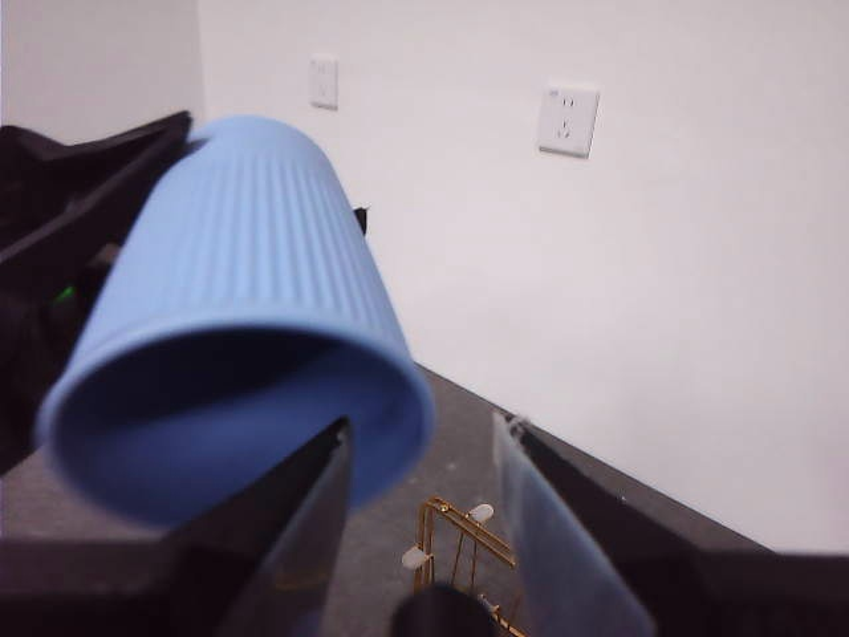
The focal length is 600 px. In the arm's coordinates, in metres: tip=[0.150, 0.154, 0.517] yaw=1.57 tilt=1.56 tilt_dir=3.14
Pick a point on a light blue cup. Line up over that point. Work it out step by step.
Light blue cup: pixel (142, 418)
Spot straight below the gripper: (420, 583)
Gap right in the image ≈ -0.072 m
Gap up in the image ≈ 0.024 m
Image right, in the arm's axes = (cos(yaw), sin(yaw)) = (cos(1.57), sin(1.57)) = (0.001, 1.000)
Image up, in the arm's axes = (-sin(yaw), cos(yaw)) = (-1.000, 0.001)
Move = gap right × image right + gap up × image up = -0.072 × (0.001, 1.000) + 0.024 × (-1.000, 0.001) = (-0.024, -0.072) m
New position = tip + move = (0.150, 0.154) + (-0.024, -0.072) = (0.126, 0.082) m
Length of the move = √((-0.024)² + (-0.072)²) = 0.076 m
Lined up already (within 0.02 m)? 0.076 ≥ 0.02, so no
